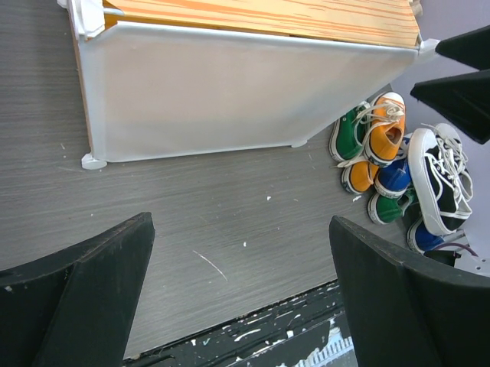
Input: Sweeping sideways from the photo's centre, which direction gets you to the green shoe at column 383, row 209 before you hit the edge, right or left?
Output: right
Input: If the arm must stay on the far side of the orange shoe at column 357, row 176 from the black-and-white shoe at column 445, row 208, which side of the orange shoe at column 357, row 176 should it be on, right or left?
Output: left
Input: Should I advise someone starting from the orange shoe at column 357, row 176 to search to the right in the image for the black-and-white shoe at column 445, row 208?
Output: yes
